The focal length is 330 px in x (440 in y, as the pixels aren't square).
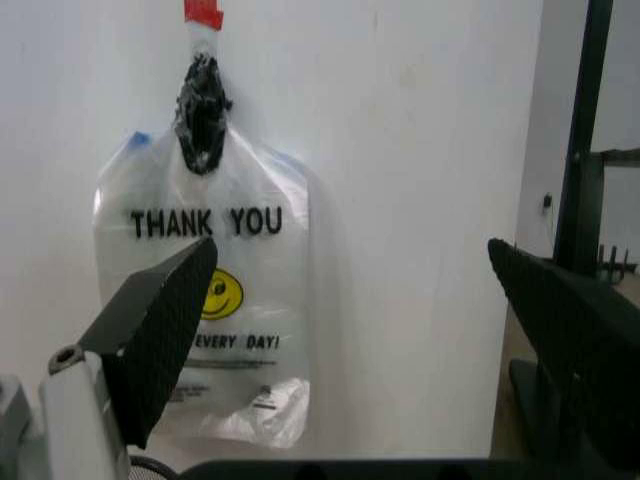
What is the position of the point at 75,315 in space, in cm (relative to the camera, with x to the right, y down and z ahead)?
(-41.7, 9.2, 55.4)

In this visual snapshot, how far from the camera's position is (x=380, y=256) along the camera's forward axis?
1.748 feet

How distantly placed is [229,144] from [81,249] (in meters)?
0.29

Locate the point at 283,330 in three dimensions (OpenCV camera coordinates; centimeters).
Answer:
(-5.2, 9.8, 49.3)

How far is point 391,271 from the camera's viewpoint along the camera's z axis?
0.54 m

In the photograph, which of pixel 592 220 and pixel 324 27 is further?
pixel 592 220

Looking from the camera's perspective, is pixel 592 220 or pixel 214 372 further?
pixel 592 220

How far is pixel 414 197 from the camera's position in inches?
20.50

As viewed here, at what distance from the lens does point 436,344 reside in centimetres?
55.2

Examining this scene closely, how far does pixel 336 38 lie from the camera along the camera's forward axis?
19.30 inches

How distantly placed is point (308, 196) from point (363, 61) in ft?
0.58

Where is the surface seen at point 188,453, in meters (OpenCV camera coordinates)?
(-0.221, 0.268, 0.552)

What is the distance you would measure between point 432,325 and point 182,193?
1.425ft

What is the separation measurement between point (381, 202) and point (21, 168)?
0.59 m

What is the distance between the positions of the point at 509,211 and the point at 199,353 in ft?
1.71

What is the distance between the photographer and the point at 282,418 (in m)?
0.48

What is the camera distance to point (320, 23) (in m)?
0.49

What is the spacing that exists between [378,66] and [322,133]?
0.373 ft

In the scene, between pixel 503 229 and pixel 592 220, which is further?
pixel 592 220

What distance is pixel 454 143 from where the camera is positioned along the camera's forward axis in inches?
20.06

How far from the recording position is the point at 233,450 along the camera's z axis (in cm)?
53.8
